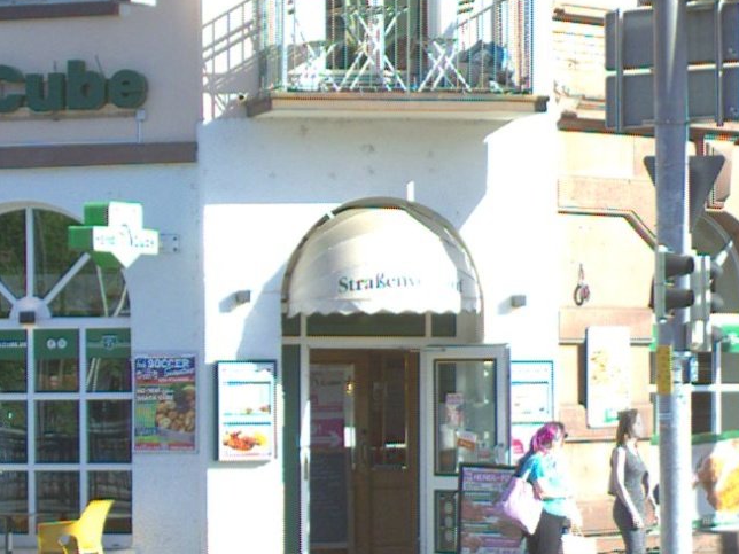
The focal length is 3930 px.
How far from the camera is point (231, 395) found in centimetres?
3368

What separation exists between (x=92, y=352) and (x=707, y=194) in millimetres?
5670

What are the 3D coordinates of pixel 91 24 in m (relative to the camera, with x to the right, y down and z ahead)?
(-2.41, -2.18, 34.22)

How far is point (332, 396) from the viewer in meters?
34.1

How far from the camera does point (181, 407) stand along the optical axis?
33.8 metres

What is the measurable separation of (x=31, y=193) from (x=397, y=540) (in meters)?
4.75

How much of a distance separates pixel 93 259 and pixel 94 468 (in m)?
5.12

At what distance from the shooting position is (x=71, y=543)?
34212 mm

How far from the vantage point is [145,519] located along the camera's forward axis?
3782cm

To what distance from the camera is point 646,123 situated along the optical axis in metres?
33.6

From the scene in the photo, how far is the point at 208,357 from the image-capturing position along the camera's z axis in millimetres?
33755

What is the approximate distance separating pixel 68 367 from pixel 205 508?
5.96 feet

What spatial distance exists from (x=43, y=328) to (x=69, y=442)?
1030 millimetres

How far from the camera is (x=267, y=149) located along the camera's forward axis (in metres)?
33.5

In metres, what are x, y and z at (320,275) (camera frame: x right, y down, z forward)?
(-0.41, -0.01, 33.54)

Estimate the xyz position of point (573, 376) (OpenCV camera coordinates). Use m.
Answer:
(1.76, 0.85, 33.98)

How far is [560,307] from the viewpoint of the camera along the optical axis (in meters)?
34.1

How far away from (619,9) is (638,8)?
27 cm
